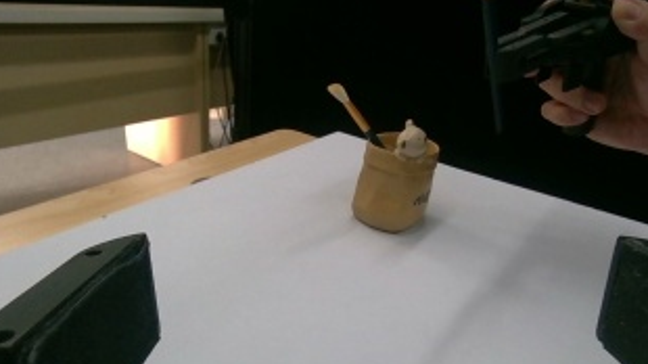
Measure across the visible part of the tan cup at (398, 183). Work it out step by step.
Actual size ≈ 6.9 cm
Edge pixels: (361, 174), (430, 191)
Size in pixels = √((430 - 361)² + (191 - 174)²) = 71 px
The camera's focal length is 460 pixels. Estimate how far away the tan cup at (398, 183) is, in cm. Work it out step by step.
Depth = focal length × actual size / size in pixels = 460 × 6.9 / 71 = 44.7 cm
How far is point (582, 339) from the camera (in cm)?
33.7
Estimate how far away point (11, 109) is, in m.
1.361
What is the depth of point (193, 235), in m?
0.405
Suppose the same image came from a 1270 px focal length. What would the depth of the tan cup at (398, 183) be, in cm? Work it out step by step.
Depth = focal length × actual size / size in pixels = 1270 × 6.9 / 71 = 123.4 cm
